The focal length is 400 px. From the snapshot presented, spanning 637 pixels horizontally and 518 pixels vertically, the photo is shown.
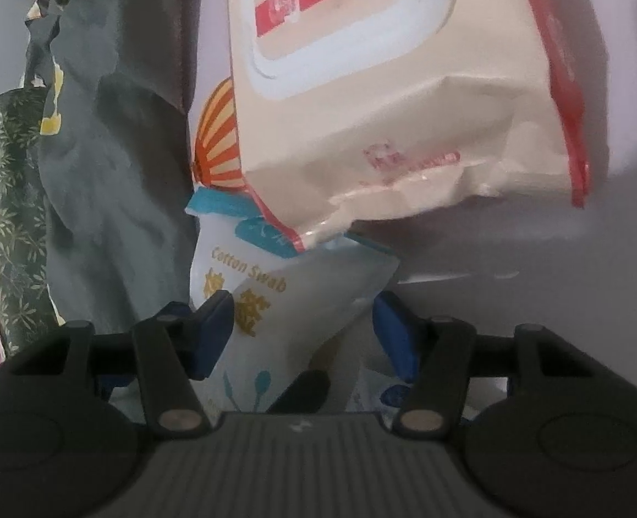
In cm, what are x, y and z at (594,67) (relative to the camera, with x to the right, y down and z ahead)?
(8.4, -5.3, 9.2)

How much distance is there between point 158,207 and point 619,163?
0.211 metres

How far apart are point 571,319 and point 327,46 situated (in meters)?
0.110

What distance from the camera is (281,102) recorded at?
0.361 ft

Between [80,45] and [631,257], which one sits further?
[80,45]

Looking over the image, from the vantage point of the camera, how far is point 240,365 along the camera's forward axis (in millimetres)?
139

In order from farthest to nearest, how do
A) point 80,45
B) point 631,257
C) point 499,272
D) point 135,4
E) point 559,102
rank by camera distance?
point 80,45
point 135,4
point 499,272
point 631,257
point 559,102

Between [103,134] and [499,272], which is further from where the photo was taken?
[103,134]

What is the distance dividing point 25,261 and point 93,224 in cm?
22.4

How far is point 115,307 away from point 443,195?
206 mm

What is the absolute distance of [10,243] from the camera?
1.203 ft

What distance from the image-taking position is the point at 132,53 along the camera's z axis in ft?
0.603

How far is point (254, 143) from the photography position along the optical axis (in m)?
0.120

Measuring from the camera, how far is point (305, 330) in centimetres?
14.1

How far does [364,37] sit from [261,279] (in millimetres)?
85

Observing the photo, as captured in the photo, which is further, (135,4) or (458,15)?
(135,4)

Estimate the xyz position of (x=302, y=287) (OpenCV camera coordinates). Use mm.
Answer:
(-5, 9, 137)

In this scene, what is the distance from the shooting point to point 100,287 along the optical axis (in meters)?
0.229

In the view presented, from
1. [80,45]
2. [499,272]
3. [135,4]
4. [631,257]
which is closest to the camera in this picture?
[631,257]

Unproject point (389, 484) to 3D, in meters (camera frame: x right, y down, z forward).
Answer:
(0.010, 0.030, 0.048)

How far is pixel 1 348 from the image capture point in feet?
1.118

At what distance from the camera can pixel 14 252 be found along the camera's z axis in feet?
1.194

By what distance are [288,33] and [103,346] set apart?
9.5 centimetres
